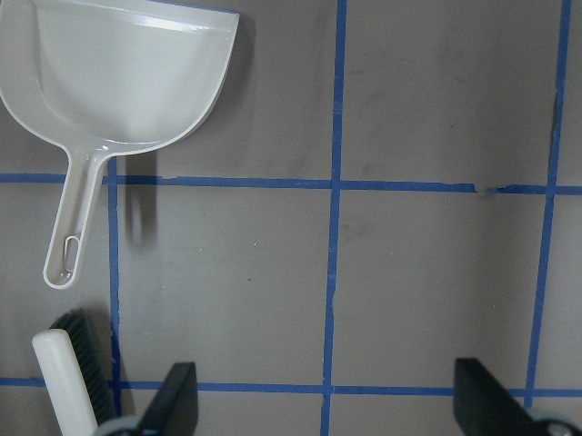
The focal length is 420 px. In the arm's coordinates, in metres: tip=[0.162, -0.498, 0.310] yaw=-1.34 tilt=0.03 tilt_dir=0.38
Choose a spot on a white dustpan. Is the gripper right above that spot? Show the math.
White dustpan: at (107, 79)
Going straight down, the gripper lands at: (306, 253)
Error right in the picture ~ -0.208 m
Error up in the picture ~ 0.192 m
Picture right, in the arm's axes = (cos(yaw), sin(yaw)) = (cos(-1.34), sin(-1.34)) = (0.229, -0.973)
Picture up, in the arm's axes = (-sin(yaw), cos(yaw)) = (0.973, 0.229)
Move = error right * picture right + error up * picture up = -0.208 * (0.229, -0.973) + 0.192 * (0.973, 0.229) = (0.139, 0.246) m
Target = tip + move = (0.162, -0.498) + (0.139, 0.246) = (0.301, -0.252) m
Length of the move = sqrt(0.139**2 + 0.246**2) = 0.283 m
Lined up (within 0.02 m)? 0.283 >= 0.02, so no
